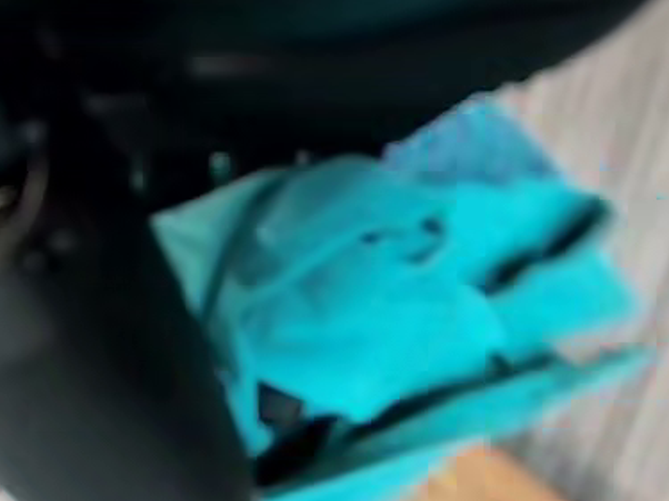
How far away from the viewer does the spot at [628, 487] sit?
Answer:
80.5 centimeters.
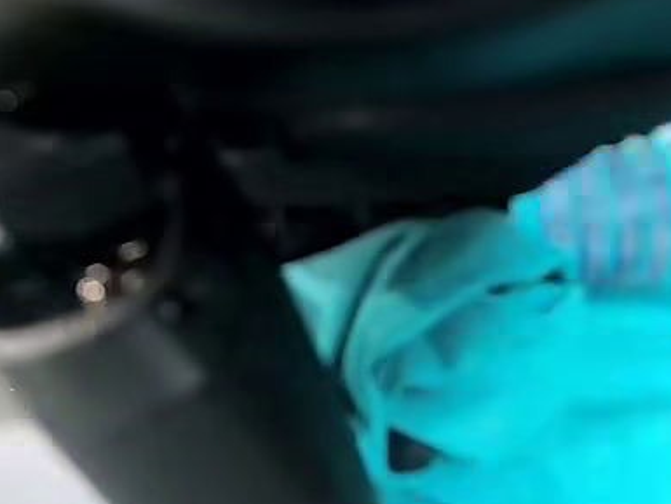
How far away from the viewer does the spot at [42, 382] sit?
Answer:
7.1 centimeters.
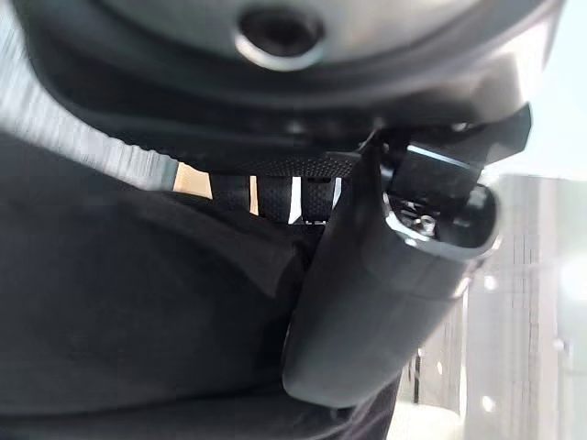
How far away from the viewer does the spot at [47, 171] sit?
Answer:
10.0 centimeters.
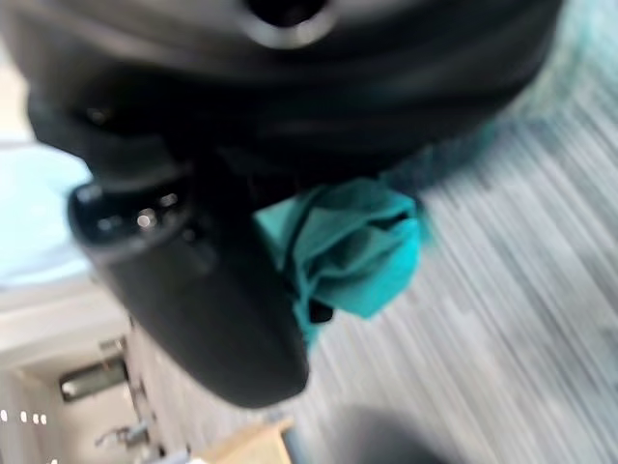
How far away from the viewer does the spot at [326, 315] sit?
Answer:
12.1 centimeters.
